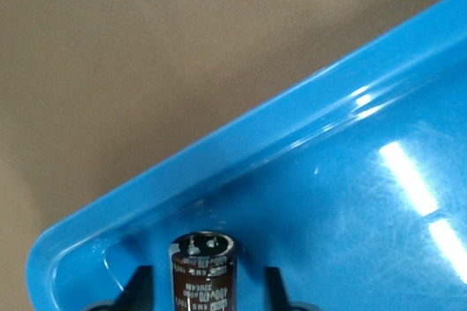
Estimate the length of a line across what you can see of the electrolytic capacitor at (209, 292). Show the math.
Real span ≈ 2.5 cm
Opposite edges: (173, 294), (235, 291)
Span in pixels = √((235 - 173)² + (294 - 291)²) = 62 px
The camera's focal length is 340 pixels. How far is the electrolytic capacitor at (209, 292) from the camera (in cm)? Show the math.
Depth = focal length × real span / span in pixels = 340 × 2.5 / 62 = 13.7 cm
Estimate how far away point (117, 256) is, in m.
0.174
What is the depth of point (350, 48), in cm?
13.4
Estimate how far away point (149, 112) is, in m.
0.155
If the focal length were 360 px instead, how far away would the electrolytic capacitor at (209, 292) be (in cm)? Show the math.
Depth = focal length × real span / span in pixels = 360 × 2.5 / 62 = 14.5 cm
